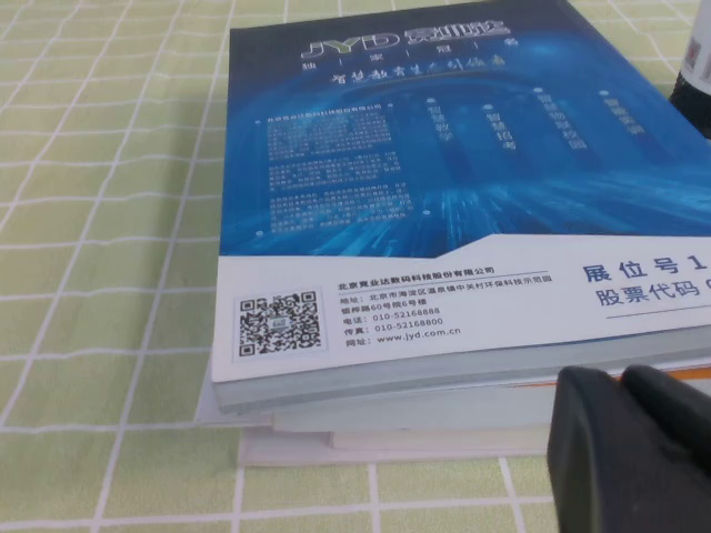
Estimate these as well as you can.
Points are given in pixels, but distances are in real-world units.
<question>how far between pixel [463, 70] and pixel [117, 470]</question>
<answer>0.258 m.</answer>
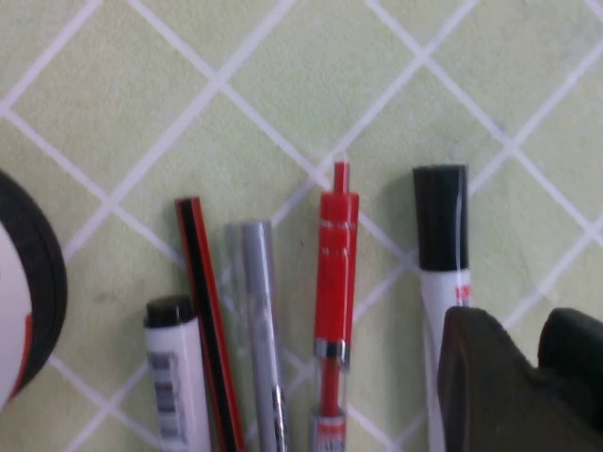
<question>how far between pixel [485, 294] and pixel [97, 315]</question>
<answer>0.120 m.</answer>
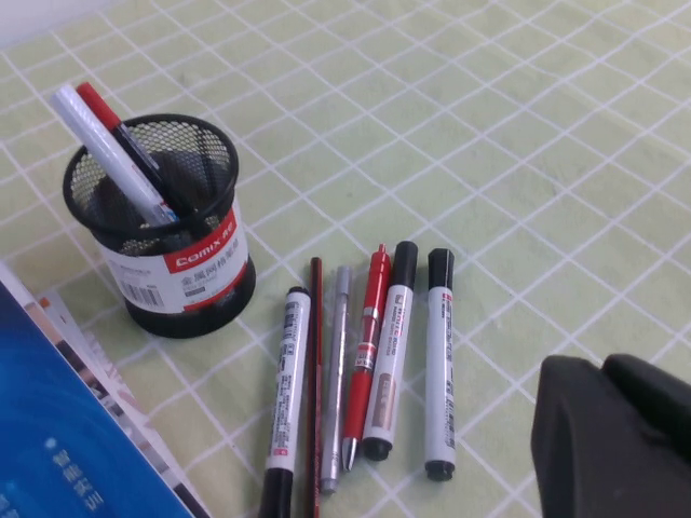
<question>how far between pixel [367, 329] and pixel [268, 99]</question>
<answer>0.245 m.</answer>
